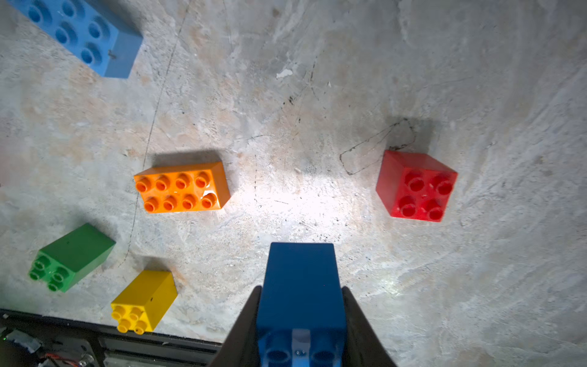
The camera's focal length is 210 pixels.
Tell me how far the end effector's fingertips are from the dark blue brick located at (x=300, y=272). 1.6cm
